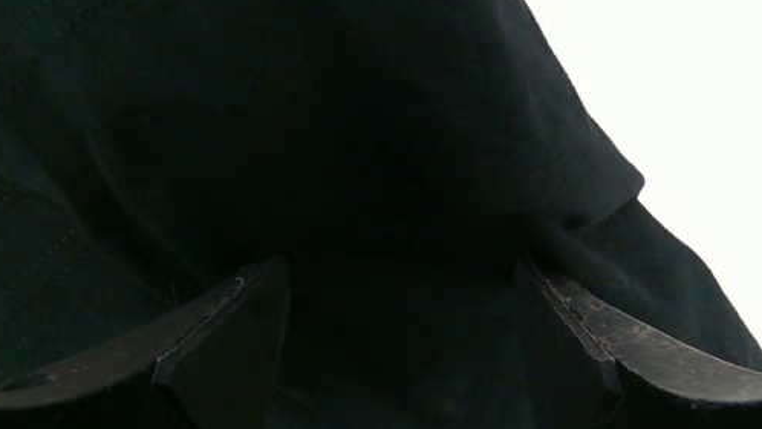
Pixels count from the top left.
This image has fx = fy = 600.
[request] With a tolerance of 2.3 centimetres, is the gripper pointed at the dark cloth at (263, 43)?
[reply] No.
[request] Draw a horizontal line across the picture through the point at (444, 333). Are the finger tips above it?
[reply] Yes.
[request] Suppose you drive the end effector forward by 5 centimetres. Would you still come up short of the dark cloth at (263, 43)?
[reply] No.
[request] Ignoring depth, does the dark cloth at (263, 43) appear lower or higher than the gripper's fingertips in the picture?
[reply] Higher.
